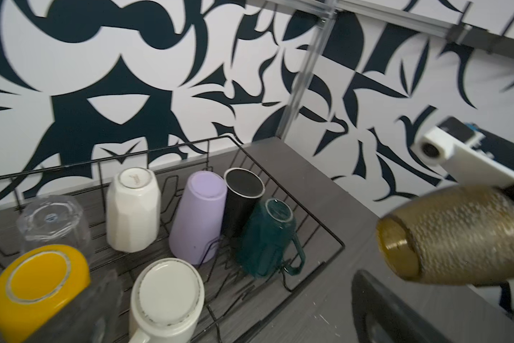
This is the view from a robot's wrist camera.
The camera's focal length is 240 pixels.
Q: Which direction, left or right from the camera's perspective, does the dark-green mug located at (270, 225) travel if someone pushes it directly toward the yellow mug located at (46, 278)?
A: left
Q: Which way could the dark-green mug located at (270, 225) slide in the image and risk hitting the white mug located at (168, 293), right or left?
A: left
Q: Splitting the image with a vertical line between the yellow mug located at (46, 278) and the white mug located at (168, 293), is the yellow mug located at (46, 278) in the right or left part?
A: left
